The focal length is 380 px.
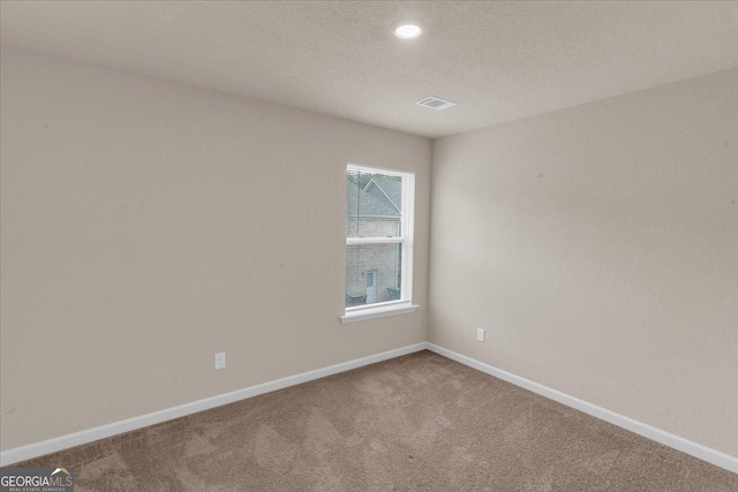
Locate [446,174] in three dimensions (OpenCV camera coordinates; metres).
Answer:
(0.84, -0.77, 4.04)

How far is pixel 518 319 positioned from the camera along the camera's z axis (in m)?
3.40

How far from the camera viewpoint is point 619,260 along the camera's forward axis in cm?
274

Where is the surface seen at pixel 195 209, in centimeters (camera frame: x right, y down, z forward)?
(-126, -27, 274)

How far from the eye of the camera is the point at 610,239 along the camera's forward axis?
110 inches

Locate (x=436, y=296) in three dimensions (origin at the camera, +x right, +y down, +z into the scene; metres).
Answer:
(0.75, 0.57, 4.20)

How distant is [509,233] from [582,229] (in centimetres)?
65

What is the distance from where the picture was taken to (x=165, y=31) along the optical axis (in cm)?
193

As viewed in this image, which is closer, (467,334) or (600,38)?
(600,38)

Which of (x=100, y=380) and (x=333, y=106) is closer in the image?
(x=100, y=380)

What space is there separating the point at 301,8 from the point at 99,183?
1703 millimetres

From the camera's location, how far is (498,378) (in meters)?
3.53

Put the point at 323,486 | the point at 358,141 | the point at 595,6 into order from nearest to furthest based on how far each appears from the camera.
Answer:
the point at 595,6, the point at 323,486, the point at 358,141

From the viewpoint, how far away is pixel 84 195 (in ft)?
7.70

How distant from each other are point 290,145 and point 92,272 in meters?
1.67

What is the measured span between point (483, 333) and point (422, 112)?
2166 mm

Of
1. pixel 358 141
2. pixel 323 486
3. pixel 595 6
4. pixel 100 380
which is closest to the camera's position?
pixel 595 6

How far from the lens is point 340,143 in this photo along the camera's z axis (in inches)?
136

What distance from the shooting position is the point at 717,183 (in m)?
2.31

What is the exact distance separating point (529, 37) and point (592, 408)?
2651 millimetres

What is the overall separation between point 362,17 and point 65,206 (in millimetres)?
2070

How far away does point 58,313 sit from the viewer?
2.29 m

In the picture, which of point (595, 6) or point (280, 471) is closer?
point (595, 6)
